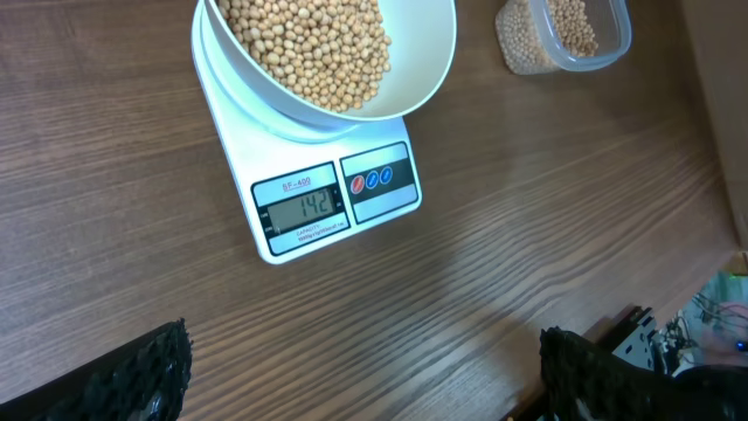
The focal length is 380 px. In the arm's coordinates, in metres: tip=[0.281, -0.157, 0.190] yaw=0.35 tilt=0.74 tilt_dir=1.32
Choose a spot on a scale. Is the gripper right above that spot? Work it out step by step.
Scale: at (325, 180)
Spot straight below the gripper: (242, 289)
Error right in the picture ≈ 0.054 m
Error up in the picture ≈ 0.084 m
Picture right, in the arm's axes = (cos(yaw), sin(yaw)) = (cos(0.35), sin(0.35)) = (0.939, 0.343)
Picture up, in the arm's axes = (-sin(yaw), cos(yaw)) = (-0.343, 0.939)
Move = error right * picture right + error up * picture up = 0.054 * (0.939, 0.343) + 0.084 * (-0.343, 0.939) = (0.022, 0.097) m
Goal = tip + move = (0.281, -0.157) + (0.022, 0.097) = (0.303, -0.060) m
Length of the move = sqrt(0.022^2 + 0.097^2) = 0.099 m
Lined up (within 0.02 m)? 0.099 >= 0.02, so no
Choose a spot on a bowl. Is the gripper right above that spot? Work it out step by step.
Bowl: at (418, 23)
Spot straight below the gripper: (242, 289)
Error right in the picture ≈ 0.105 m
Error up in the picture ≈ 0.199 m
Picture right, in the arm's axes = (cos(yaw), sin(yaw)) = (cos(0.35), sin(0.35)) = (0.939, 0.343)
Picture up, in the arm's axes = (-sin(yaw), cos(yaw)) = (-0.343, 0.939)
Move = error right * picture right + error up * picture up = 0.105 * (0.939, 0.343) + 0.199 * (-0.343, 0.939) = (0.030, 0.223) m
Goal = tip + move = (0.281, -0.157) + (0.030, 0.223) = (0.311, 0.066) m
Length of the move = sqrt(0.030^2 + 0.223^2) = 0.225 m
Lined up (within 0.02 m)? 0.225 >= 0.02, so no
